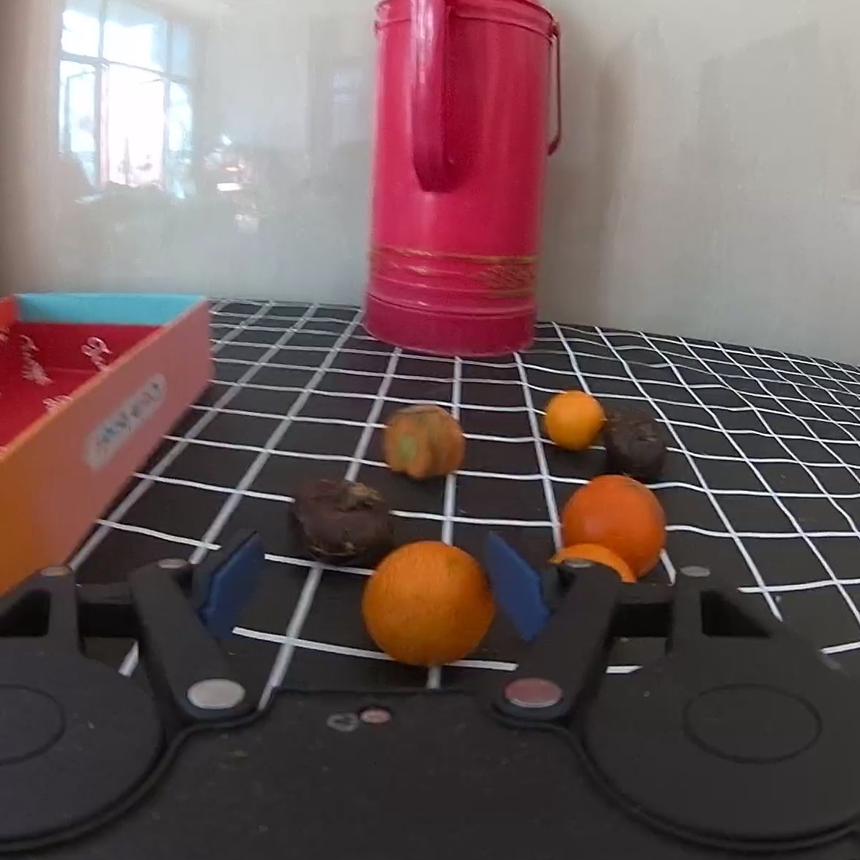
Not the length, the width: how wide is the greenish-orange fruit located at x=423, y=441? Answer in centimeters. 3.7 cm.
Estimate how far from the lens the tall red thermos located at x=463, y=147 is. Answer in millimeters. 335 mm.
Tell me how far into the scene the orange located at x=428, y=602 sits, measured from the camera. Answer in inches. 5.4 in.
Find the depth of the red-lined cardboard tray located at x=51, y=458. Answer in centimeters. 16.5 cm.
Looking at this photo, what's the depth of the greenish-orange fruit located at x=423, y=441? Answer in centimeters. 23.6 cm.
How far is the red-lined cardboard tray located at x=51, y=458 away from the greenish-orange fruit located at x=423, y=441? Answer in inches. 6.0 in.
